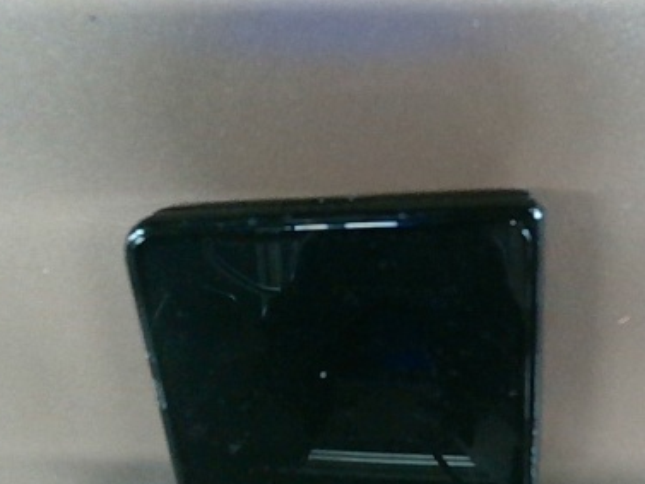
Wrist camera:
Distance from camera to the surface at (252, 348): does it exceed 200 mm? Answer yes or no. No
depth of the surface at (298, 224)
(Unit: millimeters) Leave out the unit. 106
Calculate the distance from the surface at (469, 317) to the surface at (190, 103). (Unit: millimeters) Leave out the unit. 59
Quick check: how far is the surface at (642, 406) from the surface at (252, 348) in millimeters? Leave out the unit. 76
camera to the surface at (573, 146) distance pls
(Unit: millimeters) Leave out the unit. 109
From the camera, how far is the surface at (642, 406) in millimeters? Leave out the unit. 120
Depth reading at the surface at (469, 317) in millimeters? Leave out the unit. 105
